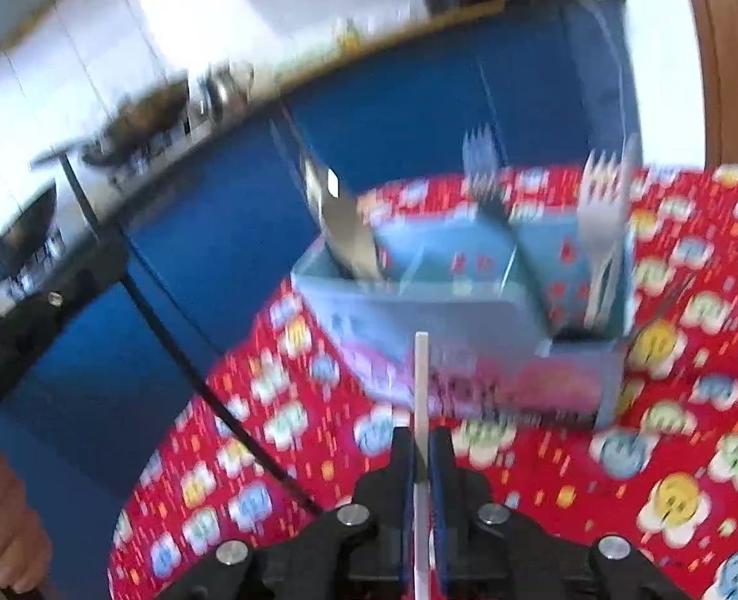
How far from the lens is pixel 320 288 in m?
0.22

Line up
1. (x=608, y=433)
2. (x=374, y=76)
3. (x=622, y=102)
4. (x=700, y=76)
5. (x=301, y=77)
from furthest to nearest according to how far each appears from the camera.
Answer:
1. (x=622, y=102)
2. (x=700, y=76)
3. (x=374, y=76)
4. (x=301, y=77)
5. (x=608, y=433)

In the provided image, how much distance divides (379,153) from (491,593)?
32.93 inches

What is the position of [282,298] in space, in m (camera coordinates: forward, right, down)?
(0.449, -0.100, -0.002)

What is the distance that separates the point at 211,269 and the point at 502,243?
658 millimetres

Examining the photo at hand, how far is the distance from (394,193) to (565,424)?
1.381 ft

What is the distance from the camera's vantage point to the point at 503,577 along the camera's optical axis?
5.8 centimetres

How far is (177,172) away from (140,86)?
1.921ft

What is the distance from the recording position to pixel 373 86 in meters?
0.74

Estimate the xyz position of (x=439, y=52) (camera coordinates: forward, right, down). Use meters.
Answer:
(0.757, 0.140, -0.566)

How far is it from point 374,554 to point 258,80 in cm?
128.1

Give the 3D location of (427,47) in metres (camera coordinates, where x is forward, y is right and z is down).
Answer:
(0.741, 0.111, -0.568)

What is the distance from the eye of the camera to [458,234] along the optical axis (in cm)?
22.8

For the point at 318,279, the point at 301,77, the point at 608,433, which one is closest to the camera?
the point at 608,433

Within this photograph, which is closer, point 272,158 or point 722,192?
point 722,192

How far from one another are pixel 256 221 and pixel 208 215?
9.9 cm

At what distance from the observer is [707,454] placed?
14.1 cm

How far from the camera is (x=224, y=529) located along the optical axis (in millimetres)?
252

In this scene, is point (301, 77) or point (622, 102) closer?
point (301, 77)

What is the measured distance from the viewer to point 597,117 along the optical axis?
105.2 cm

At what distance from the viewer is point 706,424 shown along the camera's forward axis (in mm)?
162

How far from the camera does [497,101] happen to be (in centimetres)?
87.8

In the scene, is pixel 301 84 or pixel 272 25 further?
pixel 272 25
